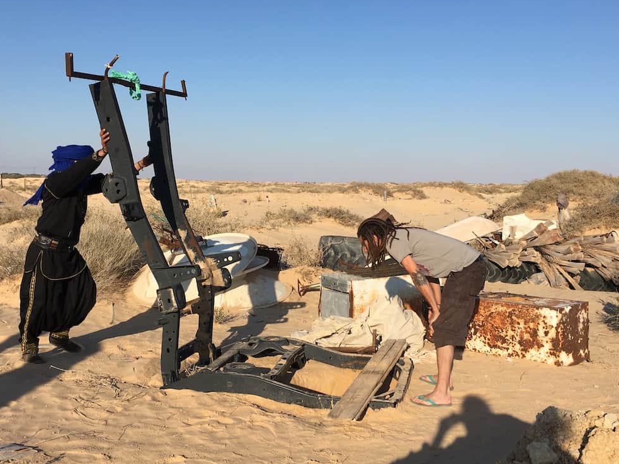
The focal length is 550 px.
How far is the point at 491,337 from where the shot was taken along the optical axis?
549cm

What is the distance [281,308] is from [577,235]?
7.17m

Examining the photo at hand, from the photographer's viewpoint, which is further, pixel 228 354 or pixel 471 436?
pixel 228 354

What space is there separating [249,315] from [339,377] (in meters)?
2.58

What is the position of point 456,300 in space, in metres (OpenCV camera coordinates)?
(1.14, 0.53, 4.31)

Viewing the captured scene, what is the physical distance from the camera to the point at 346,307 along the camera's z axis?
6.38 m

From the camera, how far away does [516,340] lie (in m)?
5.34

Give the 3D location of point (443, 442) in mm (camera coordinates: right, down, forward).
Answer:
(858, 1353, 3546)

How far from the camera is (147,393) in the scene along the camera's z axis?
4201mm

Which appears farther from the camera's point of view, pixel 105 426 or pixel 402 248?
pixel 402 248

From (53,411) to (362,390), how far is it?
86.5 inches

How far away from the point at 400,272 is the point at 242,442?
11.9ft

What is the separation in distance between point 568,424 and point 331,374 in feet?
8.38

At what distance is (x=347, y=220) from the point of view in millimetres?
19181

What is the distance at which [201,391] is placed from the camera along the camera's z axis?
13.7ft

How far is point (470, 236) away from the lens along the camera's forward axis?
10.4 meters

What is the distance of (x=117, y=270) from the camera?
8248 mm

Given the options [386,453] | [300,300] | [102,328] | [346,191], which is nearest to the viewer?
[386,453]

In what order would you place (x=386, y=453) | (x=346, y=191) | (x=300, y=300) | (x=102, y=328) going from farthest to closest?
(x=346, y=191), (x=300, y=300), (x=102, y=328), (x=386, y=453)

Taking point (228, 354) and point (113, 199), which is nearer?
point (113, 199)

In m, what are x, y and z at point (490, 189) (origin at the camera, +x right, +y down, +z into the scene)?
(15.71, -3.67, 48.49)

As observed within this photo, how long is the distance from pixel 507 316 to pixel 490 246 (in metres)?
4.90

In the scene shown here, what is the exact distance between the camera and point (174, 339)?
4.08 metres
